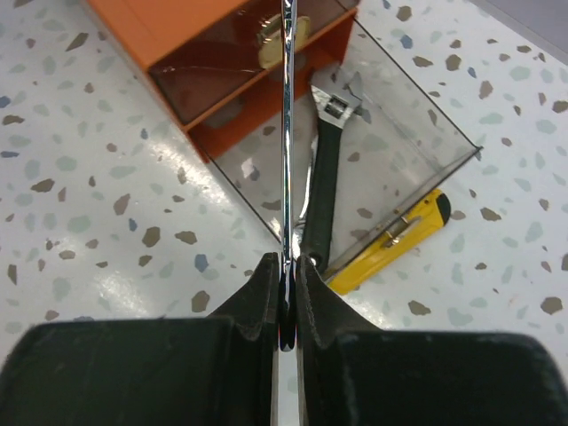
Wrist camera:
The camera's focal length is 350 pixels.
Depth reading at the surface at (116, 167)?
Somewhere near 31.5 centimetres.

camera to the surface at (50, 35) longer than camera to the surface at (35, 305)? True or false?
true

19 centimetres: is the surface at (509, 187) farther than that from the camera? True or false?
true

